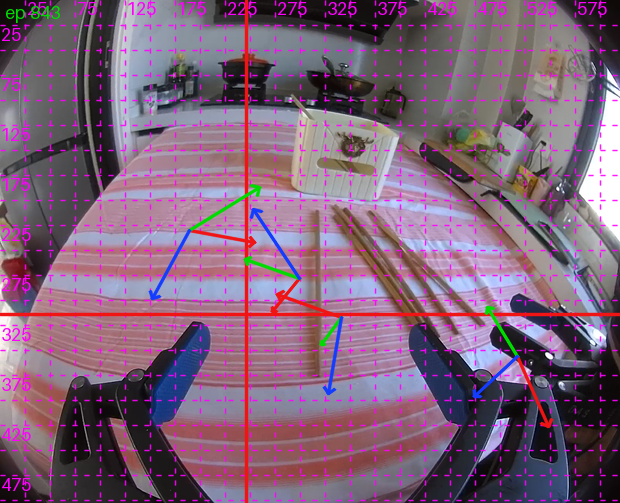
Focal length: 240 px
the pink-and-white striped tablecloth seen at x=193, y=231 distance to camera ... 10.8 inches.
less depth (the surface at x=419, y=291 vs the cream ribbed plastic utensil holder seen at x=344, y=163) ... The surface at x=419, y=291.
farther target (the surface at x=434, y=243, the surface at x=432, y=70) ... The surface at x=432, y=70.
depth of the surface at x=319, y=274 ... 10.2 inches.
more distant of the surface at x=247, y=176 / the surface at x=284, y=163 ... The surface at x=284, y=163.
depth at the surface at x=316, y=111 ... 15.7 inches.
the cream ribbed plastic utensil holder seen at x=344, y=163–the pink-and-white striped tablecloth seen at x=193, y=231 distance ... 9.7 inches.
